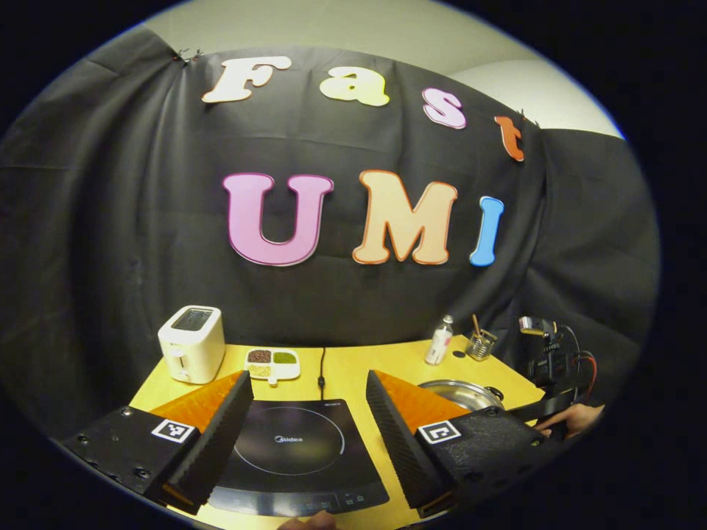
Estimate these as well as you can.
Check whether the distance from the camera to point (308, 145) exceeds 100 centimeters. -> no
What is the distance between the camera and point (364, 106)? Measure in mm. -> approximately 605 millimeters
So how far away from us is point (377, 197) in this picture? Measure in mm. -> approximately 658 millimeters
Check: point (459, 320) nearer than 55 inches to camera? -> yes
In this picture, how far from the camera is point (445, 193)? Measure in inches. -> approximately 27.9 inches
